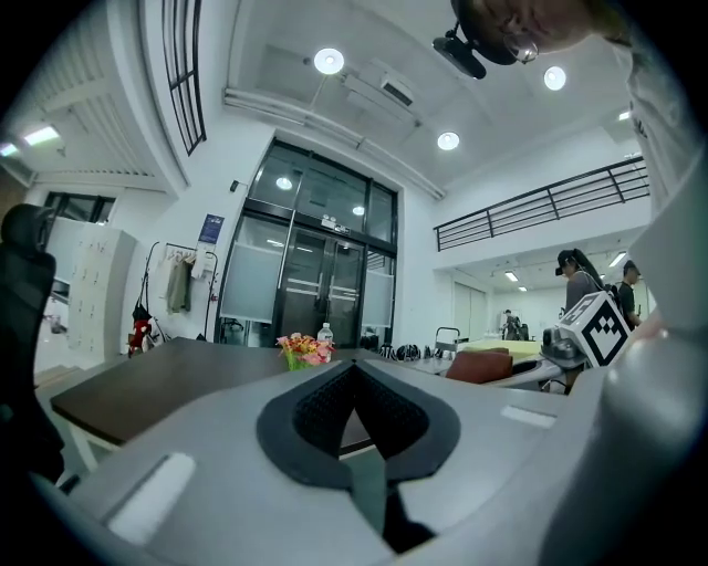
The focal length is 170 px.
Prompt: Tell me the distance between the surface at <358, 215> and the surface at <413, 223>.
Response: roughly 1.52m

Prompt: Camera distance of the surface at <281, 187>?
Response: roughly 2.95m

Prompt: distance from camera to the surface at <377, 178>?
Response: roughly 4.05m

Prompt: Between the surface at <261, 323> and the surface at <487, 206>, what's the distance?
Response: roughly 5.66m

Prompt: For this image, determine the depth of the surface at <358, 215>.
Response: roughly 3.83m

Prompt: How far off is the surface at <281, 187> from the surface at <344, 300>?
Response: roughly 2.60m

